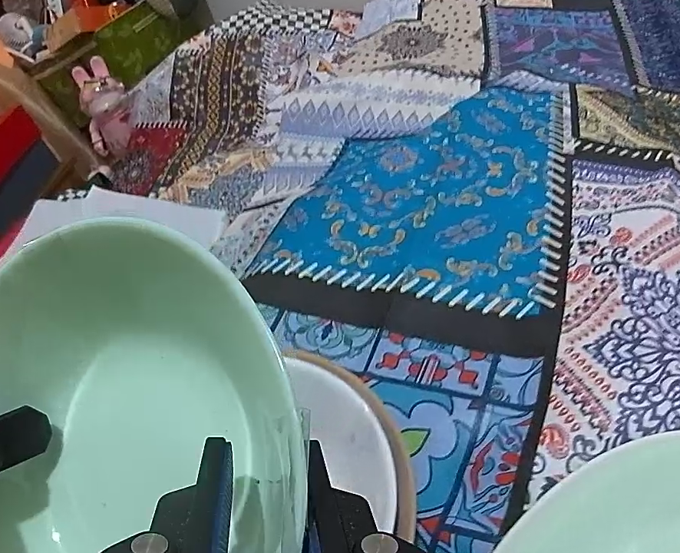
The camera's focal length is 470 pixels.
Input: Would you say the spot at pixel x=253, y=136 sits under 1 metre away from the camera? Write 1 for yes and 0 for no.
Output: 1
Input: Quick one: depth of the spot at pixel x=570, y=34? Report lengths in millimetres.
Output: 532 millimetres
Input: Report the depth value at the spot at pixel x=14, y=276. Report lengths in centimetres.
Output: 13.5 centimetres
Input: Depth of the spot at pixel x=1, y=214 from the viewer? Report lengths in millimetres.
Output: 779 millimetres
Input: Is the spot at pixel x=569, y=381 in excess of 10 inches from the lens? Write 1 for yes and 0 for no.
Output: 0
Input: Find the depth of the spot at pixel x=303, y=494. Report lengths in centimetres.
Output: 8.4 centimetres
